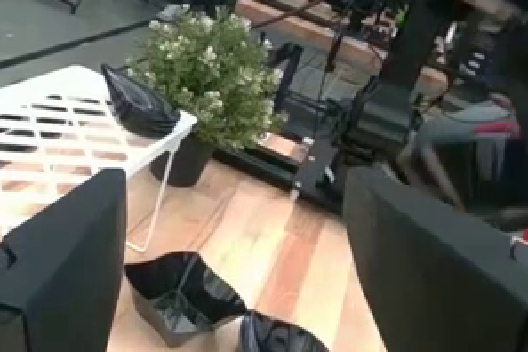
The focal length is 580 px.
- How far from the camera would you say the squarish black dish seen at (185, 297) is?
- 49.7 cm
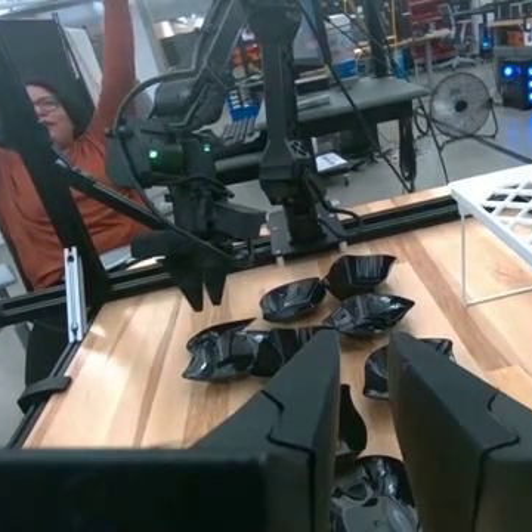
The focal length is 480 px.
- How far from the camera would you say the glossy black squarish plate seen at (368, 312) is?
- 57.1 cm
